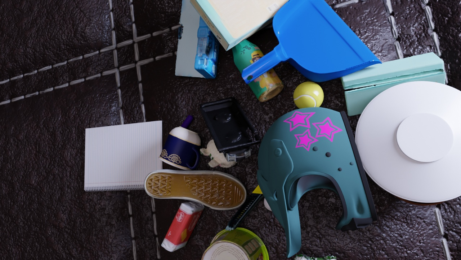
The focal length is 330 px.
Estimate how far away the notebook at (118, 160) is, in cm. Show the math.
Edge pixels: (84, 151), (161, 150)
Real size ≈ 20.9 cm
Apparent size = √((161 - 84)² + (151 - 150)²) = 77 px
Depth = focal length · real size / apparent size = 330 · 20.9 / 77 = 89.6 cm
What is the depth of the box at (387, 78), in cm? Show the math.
Edge pixels: (344, 97), (443, 61)
Real size ≈ 21.9 cm
Apparent size = √((443 - 344)² + (97 - 61)²) = 105 px
Depth = focal length · real size / apparent size = 330 · 21.9 / 105 = 68.8 cm
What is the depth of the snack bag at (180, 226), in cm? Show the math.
Edge pixels: (194, 202), (169, 251)
Real size ≈ 13.1 cm
Apparent size = √((194 - 169)² + (251 - 202)²) = 55 px
Depth = focal length · real size / apparent size = 330 · 13.1 / 55 = 78.6 cm
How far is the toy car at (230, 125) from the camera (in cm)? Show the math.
Edge pixels: (218, 100), (244, 158)
Real size ≈ 14.3 cm
Apparent size = √((244 - 218)² + (158 - 100)²) = 64 px
Depth = focal length · real size / apparent size = 330 · 14.3 / 64 = 73.7 cm
